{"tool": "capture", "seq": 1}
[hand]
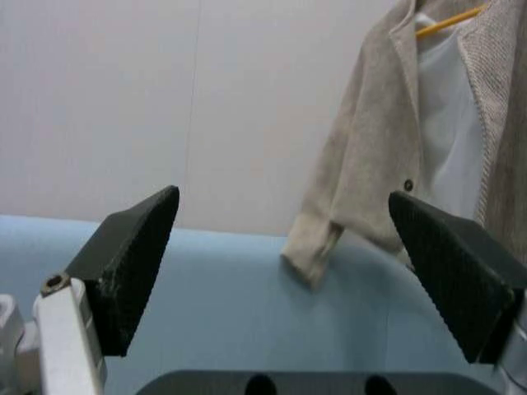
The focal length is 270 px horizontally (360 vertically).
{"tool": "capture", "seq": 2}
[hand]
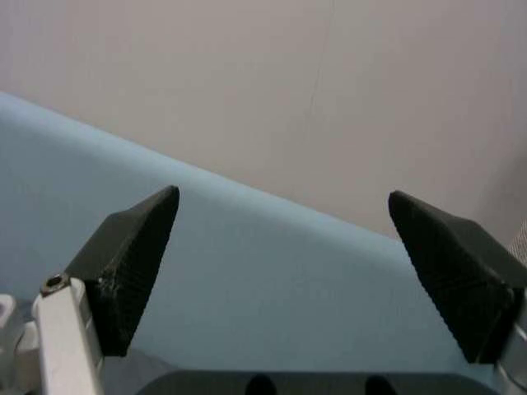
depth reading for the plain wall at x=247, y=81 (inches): 31.2
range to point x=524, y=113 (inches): 29.9
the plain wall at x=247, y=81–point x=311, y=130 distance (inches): 8.7
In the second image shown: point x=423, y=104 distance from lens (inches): 30.4
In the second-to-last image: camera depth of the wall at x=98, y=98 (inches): 27.0
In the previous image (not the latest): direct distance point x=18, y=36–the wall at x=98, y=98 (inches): 7.4
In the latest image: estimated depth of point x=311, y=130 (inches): 31.6
